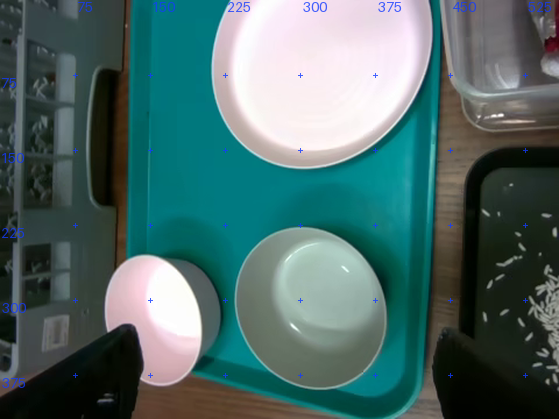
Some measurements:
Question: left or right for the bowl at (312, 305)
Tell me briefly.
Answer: The lateral correction needed for the bowl at (312, 305) is to the right.

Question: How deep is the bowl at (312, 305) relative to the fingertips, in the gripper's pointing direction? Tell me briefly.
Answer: To be level with the bowl at (312, 305), the gripper must still advance 7.3 inches.

